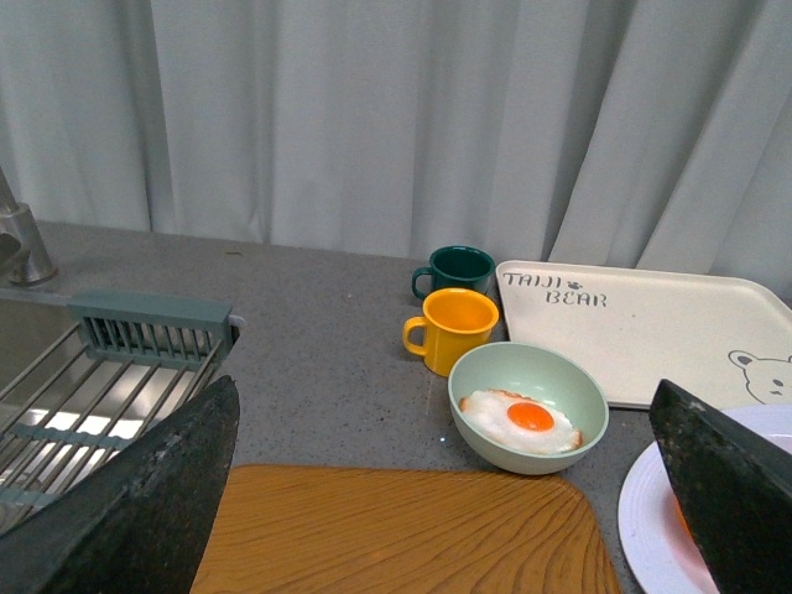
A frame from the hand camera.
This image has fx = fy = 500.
the wooden board located at 396,531 along-axis offset from the fingertips = 148 mm
offset from gripper axis to the wooden board located at 396,531 = left: 8 mm, then down: 250 mm
